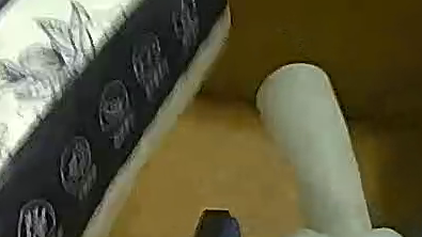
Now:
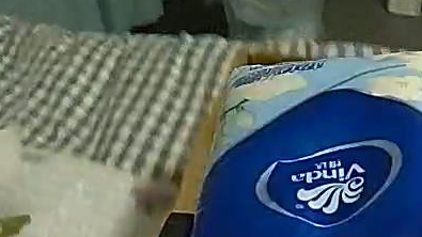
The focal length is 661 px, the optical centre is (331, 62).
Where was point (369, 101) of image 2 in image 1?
moved
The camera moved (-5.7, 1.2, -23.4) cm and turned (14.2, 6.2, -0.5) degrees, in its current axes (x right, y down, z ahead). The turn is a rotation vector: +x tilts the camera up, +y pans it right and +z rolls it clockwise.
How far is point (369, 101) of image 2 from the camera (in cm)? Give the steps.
In image 1: it moved, so can't triangulate
Estimated depth ~ 12.1 cm
